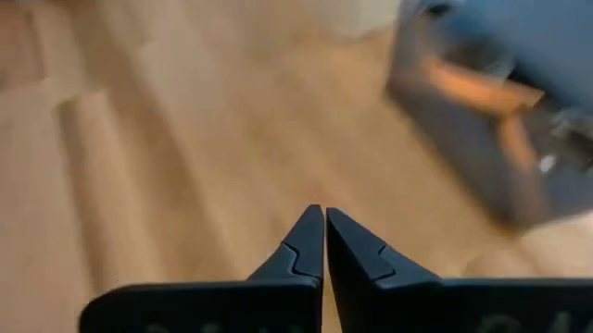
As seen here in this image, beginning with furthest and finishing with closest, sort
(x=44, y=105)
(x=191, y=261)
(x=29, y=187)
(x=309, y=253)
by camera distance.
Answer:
(x=44, y=105)
(x=29, y=187)
(x=191, y=261)
(x=309, y=253)

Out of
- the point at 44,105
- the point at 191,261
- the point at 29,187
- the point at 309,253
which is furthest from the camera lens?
the point at 44,105

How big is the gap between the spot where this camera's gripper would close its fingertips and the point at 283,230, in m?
0.117

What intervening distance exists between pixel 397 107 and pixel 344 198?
109 mm

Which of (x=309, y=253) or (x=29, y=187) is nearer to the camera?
(x=309, y=253)

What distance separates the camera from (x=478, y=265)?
0.212 meters

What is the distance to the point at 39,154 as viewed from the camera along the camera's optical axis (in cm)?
24.6

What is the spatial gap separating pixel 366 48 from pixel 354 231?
11.52 inches

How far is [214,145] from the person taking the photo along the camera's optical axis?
257 mm

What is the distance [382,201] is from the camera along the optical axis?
0.235m

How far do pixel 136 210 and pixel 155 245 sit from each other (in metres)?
0.033

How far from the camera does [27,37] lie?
31.9 centimetres

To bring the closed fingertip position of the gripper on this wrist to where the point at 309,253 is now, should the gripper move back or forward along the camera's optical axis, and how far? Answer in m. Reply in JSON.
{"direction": "back", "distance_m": 0.040}

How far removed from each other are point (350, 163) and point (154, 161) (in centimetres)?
16.2

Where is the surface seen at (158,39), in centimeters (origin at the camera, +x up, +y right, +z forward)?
(14.0, -15.6, 32.5)

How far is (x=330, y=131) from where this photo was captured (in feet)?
0.883

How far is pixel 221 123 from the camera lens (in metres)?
0.270

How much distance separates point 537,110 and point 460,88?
0.194 feet

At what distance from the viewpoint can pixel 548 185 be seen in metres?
0.178

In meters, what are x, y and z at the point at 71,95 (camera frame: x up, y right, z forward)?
(0.067, -0.216, 0.280)

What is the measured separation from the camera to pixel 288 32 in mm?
338

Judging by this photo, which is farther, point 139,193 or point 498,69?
point 498,69

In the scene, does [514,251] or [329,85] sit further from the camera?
[329,85]

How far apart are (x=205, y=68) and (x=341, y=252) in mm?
279

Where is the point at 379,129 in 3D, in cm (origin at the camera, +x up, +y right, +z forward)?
(3.4, 7.0, 27.1)

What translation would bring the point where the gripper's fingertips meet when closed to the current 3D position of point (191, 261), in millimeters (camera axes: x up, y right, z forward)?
(-46, -87, 98)

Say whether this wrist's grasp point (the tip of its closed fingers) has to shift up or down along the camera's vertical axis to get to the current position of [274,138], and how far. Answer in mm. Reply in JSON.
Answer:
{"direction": "up", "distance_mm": 44}
